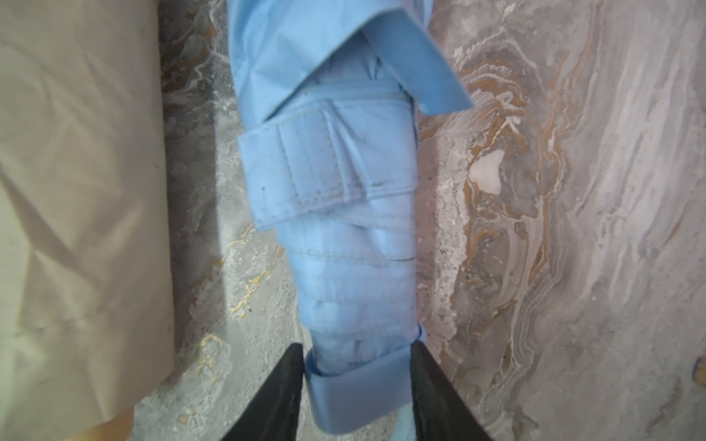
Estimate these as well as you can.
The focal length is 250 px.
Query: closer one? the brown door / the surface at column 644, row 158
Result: not found
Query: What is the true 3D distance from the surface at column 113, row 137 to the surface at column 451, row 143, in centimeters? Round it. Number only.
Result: 13
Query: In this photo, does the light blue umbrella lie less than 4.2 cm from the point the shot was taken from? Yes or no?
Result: no
